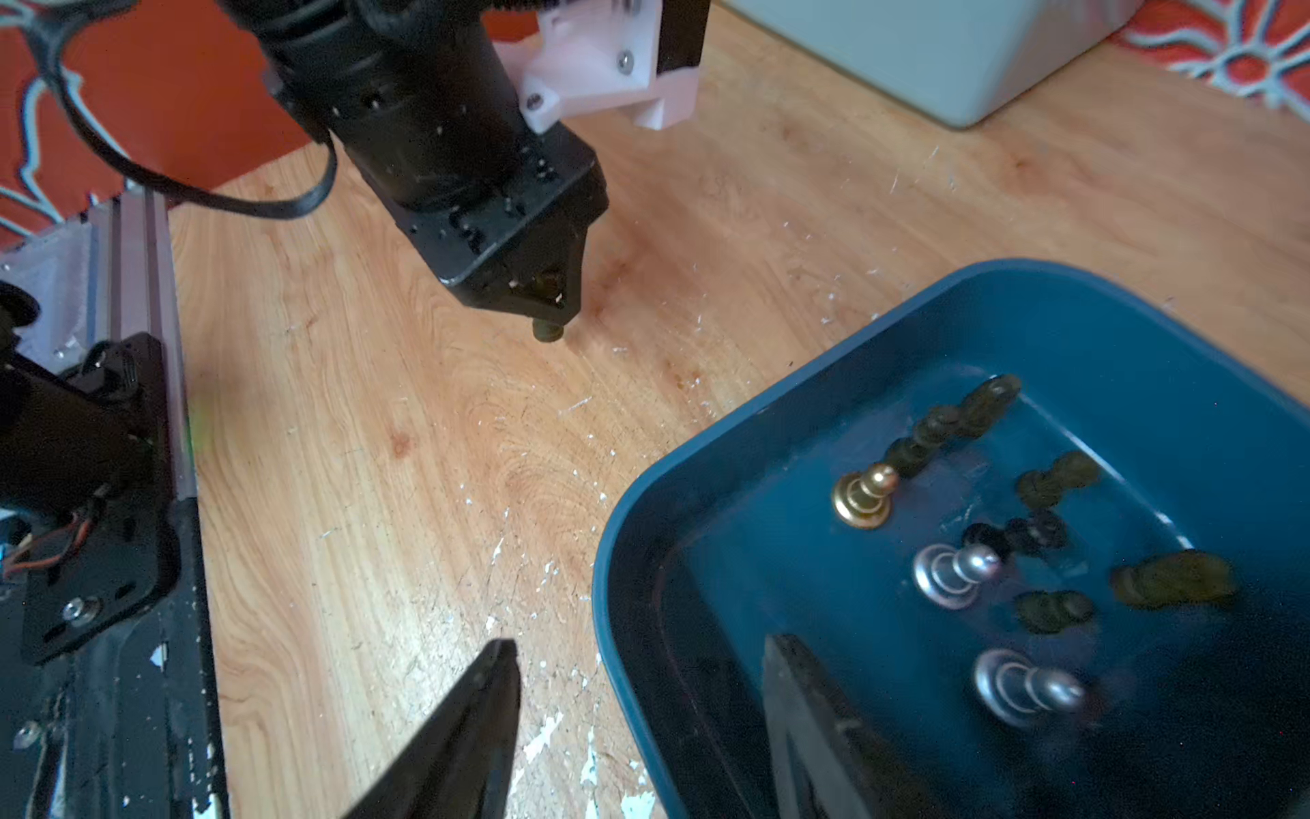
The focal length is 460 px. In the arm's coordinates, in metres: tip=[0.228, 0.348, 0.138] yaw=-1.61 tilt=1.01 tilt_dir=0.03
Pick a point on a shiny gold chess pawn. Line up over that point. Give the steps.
Shiny gold chess pawn: at (862, 493)
Where the gripper would land: (674, 680)
Error right in the image ≈ 0.089 m
Error up in the image ≈ 0.070 m
Image right, in the arm's axes = (cos(yaw), sin(yaw)) = (cos(-1.61), sin(-1.61)) = (-0.039, -0.999)
Image up, in the arm's axes = (-sin(yaw), cos(yaw)) = (0.999, -0.039)
Move = error right × image right + error up × image up = 0.089 × (-0.039, -0.999) + 0.070 × (0.999, -0.039) = (0.066, -0.092) m
Target = tip + move = (0.228, 0.348) + (0.066, -0.092) = (0.294, 0.256) m
Length of the move = √(0.066² + (-0.092)²) = 0.113 m
Lined up to begin with (within 0.02 m)? 0.113 ≥ 0.02, so no
